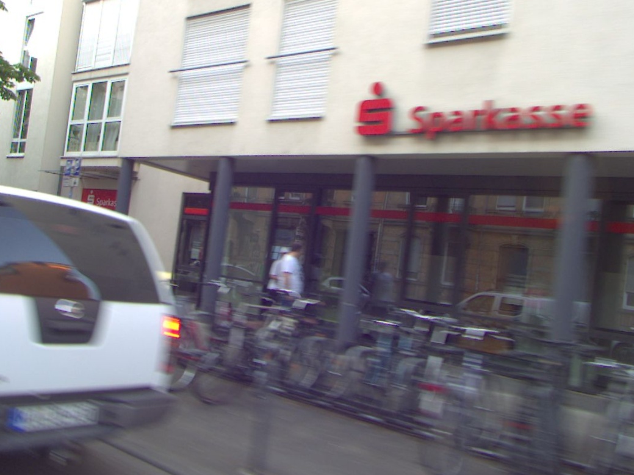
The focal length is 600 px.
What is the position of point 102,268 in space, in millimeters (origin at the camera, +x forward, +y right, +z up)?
(4079, -1493, -207)

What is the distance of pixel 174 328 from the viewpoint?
3.88 metres

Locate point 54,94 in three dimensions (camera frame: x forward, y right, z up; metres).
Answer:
(20.54, -9.24, 4.85)

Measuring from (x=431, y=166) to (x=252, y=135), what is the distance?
3376 mm

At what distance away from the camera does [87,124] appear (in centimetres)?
1908

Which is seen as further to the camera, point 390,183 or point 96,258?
point 390,183

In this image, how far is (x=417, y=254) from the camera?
11.6 m

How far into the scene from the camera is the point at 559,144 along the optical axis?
834cm

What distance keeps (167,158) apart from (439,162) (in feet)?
19.2

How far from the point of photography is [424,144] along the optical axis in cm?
941

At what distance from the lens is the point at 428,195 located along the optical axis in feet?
36.6

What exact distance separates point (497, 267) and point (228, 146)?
17.7 ft

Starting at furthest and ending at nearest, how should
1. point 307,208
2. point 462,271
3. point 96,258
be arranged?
point 307,208 > point 462,271 > point 96,258

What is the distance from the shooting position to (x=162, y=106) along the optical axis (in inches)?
509

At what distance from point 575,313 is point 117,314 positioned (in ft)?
21.0

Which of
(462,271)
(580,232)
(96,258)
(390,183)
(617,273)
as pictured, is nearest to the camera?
(96,258)

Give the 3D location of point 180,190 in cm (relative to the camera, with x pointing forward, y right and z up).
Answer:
(1736, -400, 132)

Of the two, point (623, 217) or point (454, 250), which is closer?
point (623, 217)

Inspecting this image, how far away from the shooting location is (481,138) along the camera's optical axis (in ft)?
29.3

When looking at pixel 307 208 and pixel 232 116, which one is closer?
pixel 232 116

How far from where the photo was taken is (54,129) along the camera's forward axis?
2061 centimetres

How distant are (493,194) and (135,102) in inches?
314

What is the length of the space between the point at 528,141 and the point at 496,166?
44.3 inches
